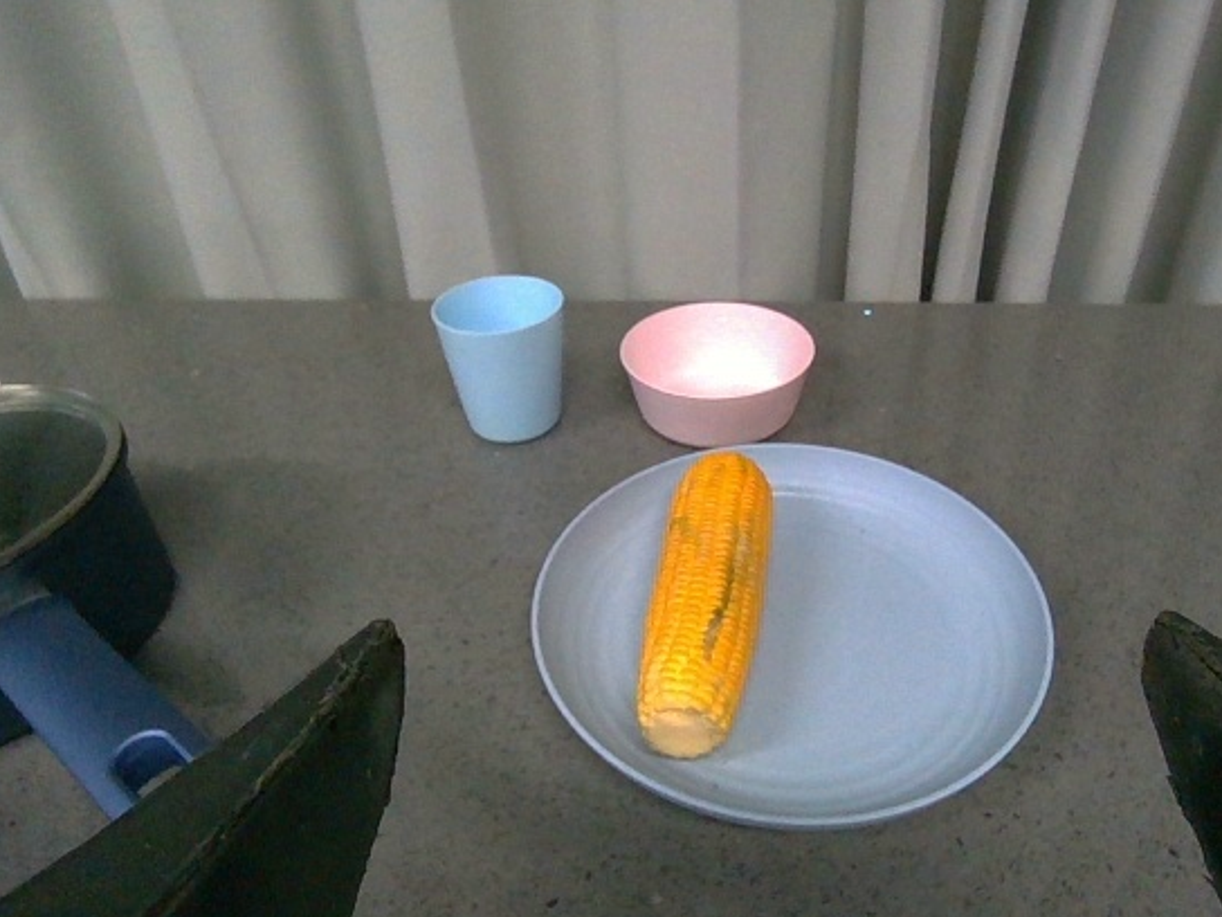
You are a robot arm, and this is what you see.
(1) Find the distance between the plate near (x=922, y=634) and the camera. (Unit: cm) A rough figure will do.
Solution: 41
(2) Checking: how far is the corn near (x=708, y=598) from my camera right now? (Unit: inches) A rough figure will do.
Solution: 14
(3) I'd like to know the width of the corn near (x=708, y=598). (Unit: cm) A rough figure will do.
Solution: 5
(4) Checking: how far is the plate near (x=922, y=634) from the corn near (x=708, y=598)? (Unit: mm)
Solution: 109
